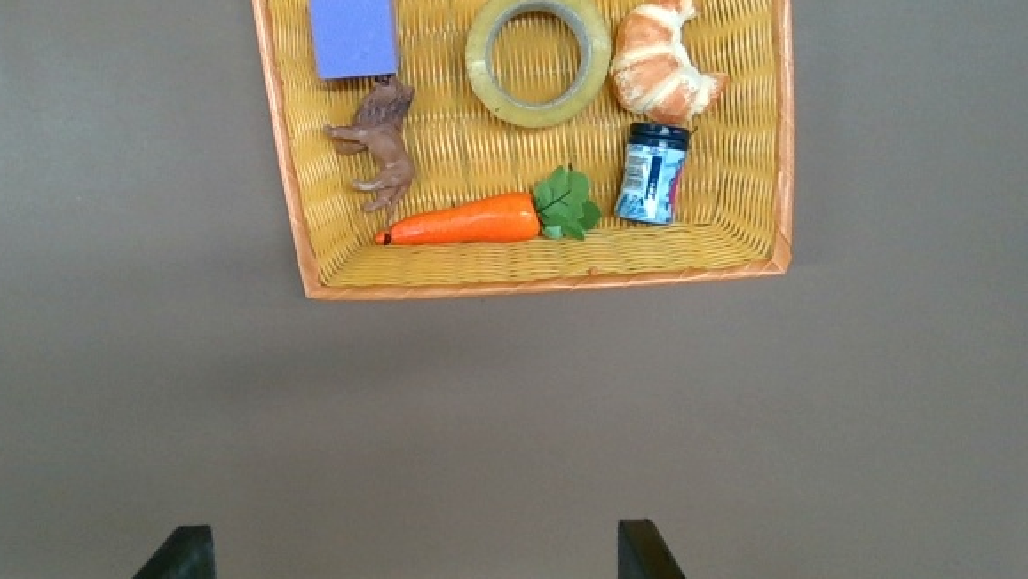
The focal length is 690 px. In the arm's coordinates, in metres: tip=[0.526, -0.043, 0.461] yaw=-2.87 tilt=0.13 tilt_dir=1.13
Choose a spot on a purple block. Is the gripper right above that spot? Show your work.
Purple block: at (350, 22)
Spot straight below the gripper: (491, 242)
Offset right in the image ≈ -0.103 m
Offset up in the image ≈ 0.175 m
Image right, in the arm's axes = (cos(yaw), sin(yaw)) = (cos(-2.87), sin(-2.87)) = (-0.963, -0.268)
Image up, in the arm's axes = (-sin(yaw), cos(yaw)) = (0.268, -0.963)
Move = offset right × image right + offset up × image up = -0.103 × (-0.963, -0.268) + 0.175 × (0.268, -0.963) = (0.146, -0.141) m
Target = tip + move = (0.526, -0.043) + (0.146, -0.141) = (0.672, -0.184) m
Length of the move = √(0.146² + (-0.141)²) = 0.203 m
Lined up (within 0.02 m)? 0.203 ≥ 0.02, so no
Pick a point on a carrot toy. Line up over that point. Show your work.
Carrot toy: at (556, 210)
Spot straight below the gripper: (491, 242)
Offset right in the image ≈ 0.054 m
Offset up in the image ≈ 0.030 m
Image right, in the arm's axes = (cos(yaw), sin(yaw)) = (cos(-2.87), sin(-2.87)) = (-0.963, -0.268)
Image up, in the arm's axes = (-sin(yaw), cos(yaw)) = (0.268, -0.963)
Move = offset right × image right + offset up × image up = 0.054 × (-0.963, -0.268) + 0.030 × (0.268, -0.963) = (-0.044, -0.043) m
Target = tip + move = (0.526, -0.043) + (-0.044, -0.043) = (0.482, -0.086) m
Length of the move = √((-0.044)² + (-0.043)²) = 0.062 m
Lined up already (within 0.02 m)? 0.062 ≥ 0.02, so no
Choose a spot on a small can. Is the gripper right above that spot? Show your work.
Small can: at (656, 151)
Spot straight below the gripper: (491, 242)
Offset right in the image ≈ 0.131 m
Offset up in the image ≈ 0.078 m
Image right, in the arm's axes = (cos(yaw), sin(yaw)) = (cos(-2.87), sin(-2.87)) = (-0.963, -0.268)
Image up, in the arm's axes = (-sin(yaw), cos(yaw)) = (0.268, -0.963)
Move = offset right × image right + offset up × image up = 0.131 × (-0.963, -0.268) + 0.078 × (0.268, -0.963) = (-0.105, -0.110) m
Target = tip + move = (0.526, -0.043) + (-0.105, -0.110) = (0.421, -0.153) m
Length of the move = √((-0.105)² + (-0.110)²) = 0.152 m
Lined up (within 0.02 m)? 0.152 ≥ 0.02, so no
